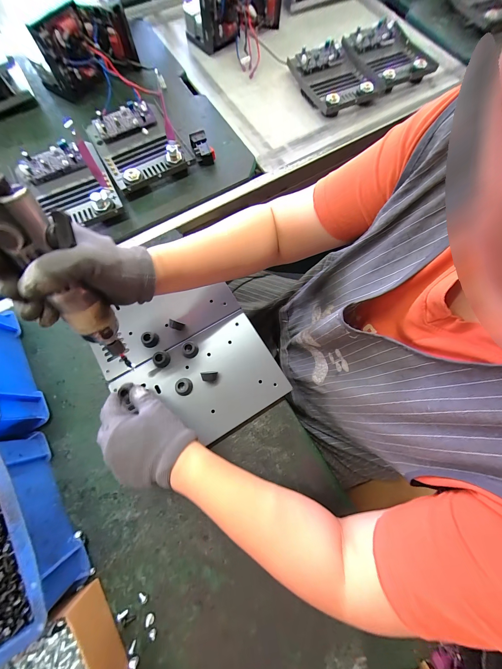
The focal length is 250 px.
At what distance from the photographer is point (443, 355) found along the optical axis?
19.6 cm

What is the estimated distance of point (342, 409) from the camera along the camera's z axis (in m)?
0.327

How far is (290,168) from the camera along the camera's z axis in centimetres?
50.4

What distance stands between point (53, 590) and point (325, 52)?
104.6 cm

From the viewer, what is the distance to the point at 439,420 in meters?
0.201

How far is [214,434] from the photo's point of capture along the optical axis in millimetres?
343

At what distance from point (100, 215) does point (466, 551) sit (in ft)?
1.972

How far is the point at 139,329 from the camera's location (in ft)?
1.264

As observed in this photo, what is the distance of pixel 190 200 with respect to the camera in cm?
47.3

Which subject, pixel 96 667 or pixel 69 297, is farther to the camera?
pixel 96 667

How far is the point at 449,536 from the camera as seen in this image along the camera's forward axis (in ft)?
0.585

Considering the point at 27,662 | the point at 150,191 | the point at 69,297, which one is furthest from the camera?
the point at 150,191

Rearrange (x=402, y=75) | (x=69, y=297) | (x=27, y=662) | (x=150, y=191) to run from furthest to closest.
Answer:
(x=402, y=75) > (x=150, y=191) > (x=27, y=662) > (x=69, y=297)

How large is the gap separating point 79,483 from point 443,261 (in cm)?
49.2

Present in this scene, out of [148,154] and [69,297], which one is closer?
[69,297]

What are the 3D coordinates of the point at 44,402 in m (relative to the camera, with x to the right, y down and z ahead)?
(-0.302, 0.099, 0.360)

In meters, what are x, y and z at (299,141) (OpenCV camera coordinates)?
(0.105, -0.420, 0.536)

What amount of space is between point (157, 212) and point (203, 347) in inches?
11.02

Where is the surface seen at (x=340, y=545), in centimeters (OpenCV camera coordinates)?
(8.6, 20.2, 23.6)

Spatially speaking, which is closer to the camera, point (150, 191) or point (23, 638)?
point (23, 638)

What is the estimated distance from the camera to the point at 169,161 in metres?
0.462

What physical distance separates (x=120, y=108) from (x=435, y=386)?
0.669 meters

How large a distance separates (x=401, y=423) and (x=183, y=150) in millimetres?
581
